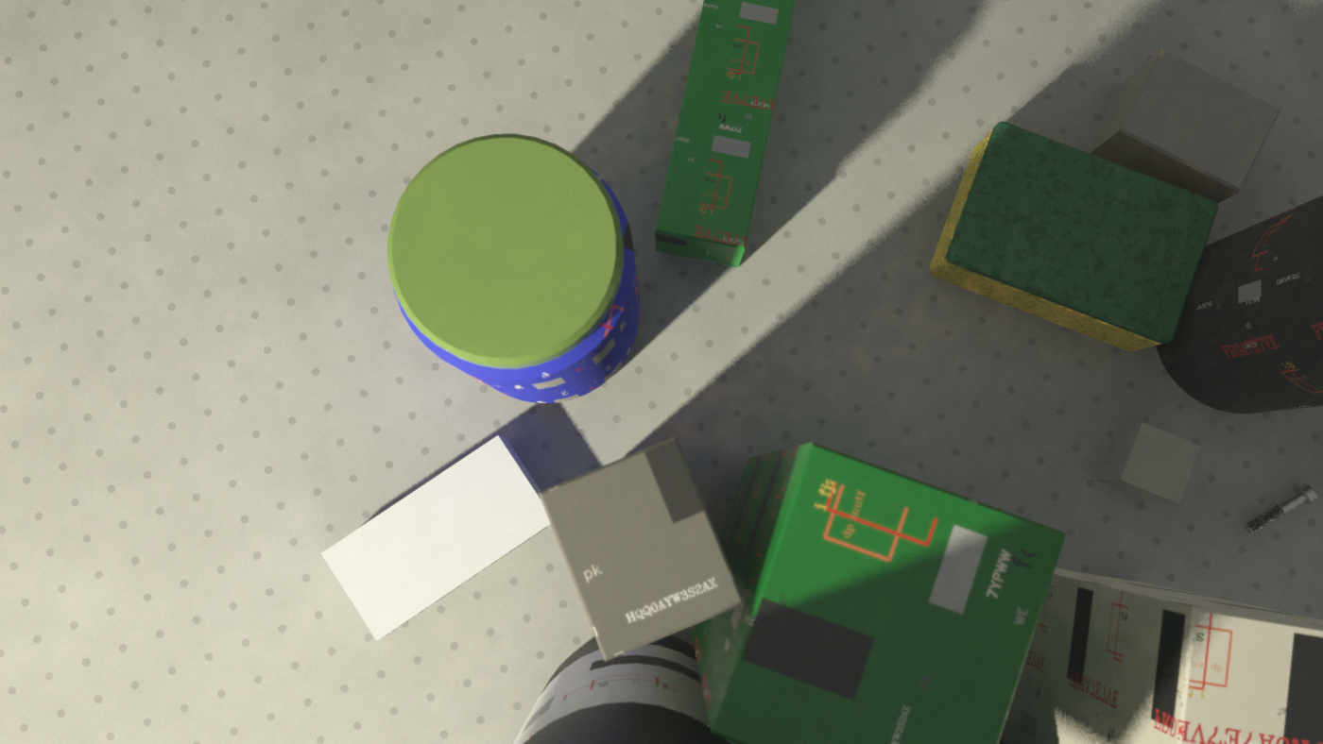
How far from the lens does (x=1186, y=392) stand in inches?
19.05

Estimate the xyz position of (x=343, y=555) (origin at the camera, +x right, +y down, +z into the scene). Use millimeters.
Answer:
(-129, 74, 455)

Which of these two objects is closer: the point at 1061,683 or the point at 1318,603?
the point at 1061,683

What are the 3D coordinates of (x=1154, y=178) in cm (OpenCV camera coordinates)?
(20.0, -7.8, 45.6)

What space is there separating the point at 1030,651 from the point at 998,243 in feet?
0.531

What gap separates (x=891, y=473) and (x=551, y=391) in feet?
0.581

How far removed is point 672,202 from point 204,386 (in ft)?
0.713

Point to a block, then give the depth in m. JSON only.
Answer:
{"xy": [438, 536], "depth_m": 0.456}

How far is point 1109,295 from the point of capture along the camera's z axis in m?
0.451

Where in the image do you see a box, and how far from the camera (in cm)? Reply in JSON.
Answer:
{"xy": [641, 549], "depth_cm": 28.1}

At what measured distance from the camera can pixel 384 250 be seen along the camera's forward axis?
490 millimetres

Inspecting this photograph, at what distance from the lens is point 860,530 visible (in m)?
0.275

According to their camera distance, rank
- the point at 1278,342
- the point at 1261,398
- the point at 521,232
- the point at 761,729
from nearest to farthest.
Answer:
the point at 761,729, the point at 521,232, the point at 1278,342, the point at 1261,398

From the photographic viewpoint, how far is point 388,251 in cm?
35.3

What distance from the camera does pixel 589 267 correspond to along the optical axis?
13.82 inches

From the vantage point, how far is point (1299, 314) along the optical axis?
0.378 meters

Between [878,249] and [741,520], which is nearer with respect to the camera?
[741,520]

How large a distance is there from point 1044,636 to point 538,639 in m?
0.206

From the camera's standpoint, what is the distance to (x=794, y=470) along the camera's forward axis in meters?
0.294
